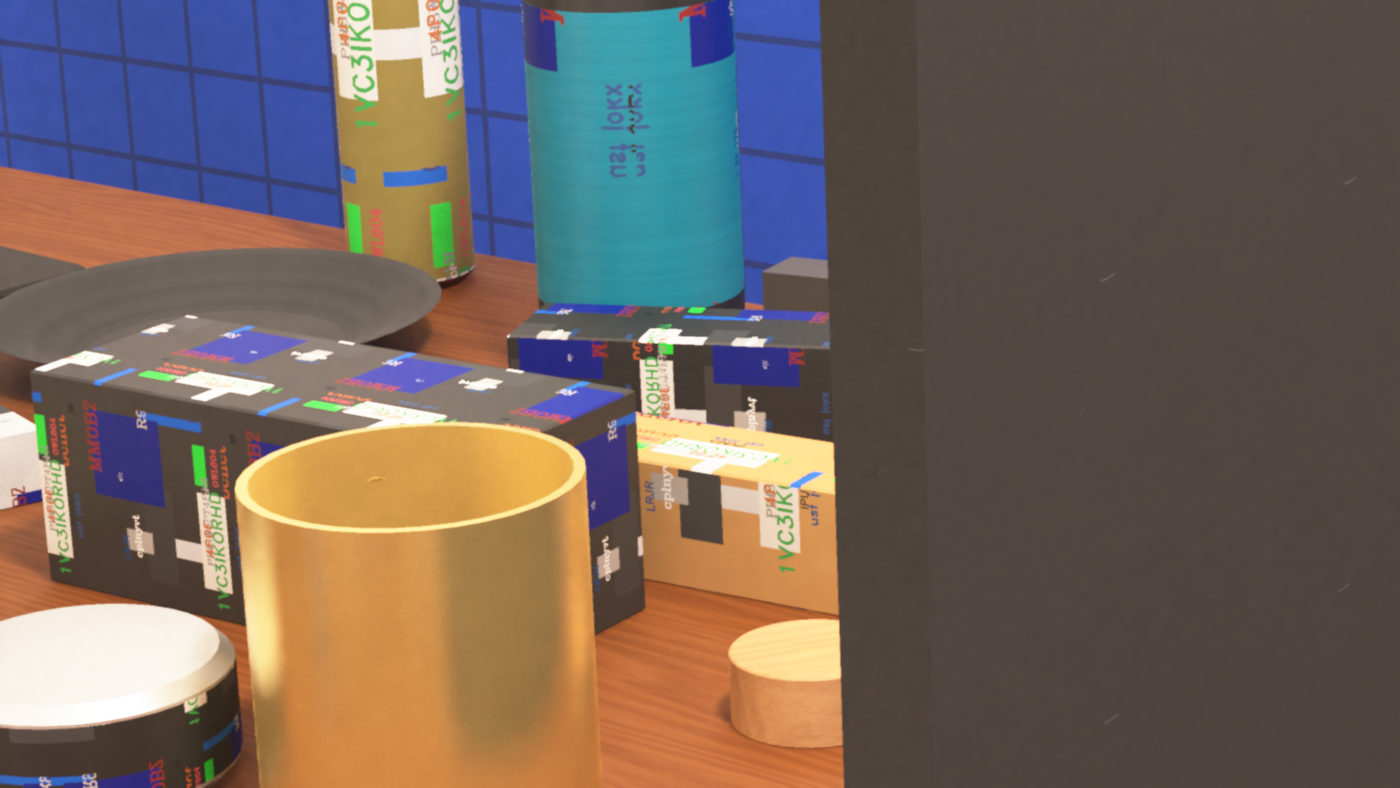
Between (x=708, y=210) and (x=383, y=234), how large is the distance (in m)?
0.23

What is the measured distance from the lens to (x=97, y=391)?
1.07 metres

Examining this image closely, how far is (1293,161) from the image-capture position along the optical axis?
662 mm

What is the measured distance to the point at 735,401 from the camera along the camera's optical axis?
1183mm

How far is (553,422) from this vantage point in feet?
3.33

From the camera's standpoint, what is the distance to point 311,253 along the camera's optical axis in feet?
4.69

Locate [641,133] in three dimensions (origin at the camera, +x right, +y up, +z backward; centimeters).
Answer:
(-2.1, 9.2, -121.9)

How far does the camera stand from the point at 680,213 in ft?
4.04

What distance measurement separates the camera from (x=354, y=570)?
0.87m

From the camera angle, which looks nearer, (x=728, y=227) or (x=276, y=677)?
(x=276, y=677)

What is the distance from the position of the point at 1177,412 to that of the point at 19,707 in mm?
389

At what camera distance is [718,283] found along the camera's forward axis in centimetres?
124.8

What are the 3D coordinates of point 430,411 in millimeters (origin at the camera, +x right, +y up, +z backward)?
(-80, -5, -1030)

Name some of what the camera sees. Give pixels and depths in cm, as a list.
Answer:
- cylinder (788, 684): 94.9 cm

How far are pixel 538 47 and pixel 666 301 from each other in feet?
0.33

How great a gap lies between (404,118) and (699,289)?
219mm

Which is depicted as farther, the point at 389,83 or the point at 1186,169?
the point at 389,83

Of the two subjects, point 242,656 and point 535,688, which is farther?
point 242,656
